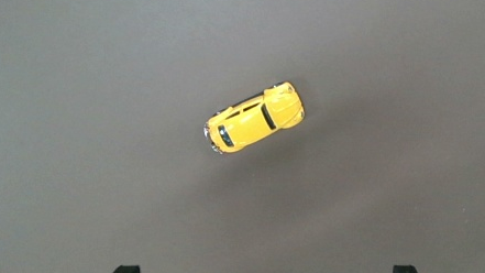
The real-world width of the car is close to 1.7 inches.
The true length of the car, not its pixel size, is 4.3 inches.
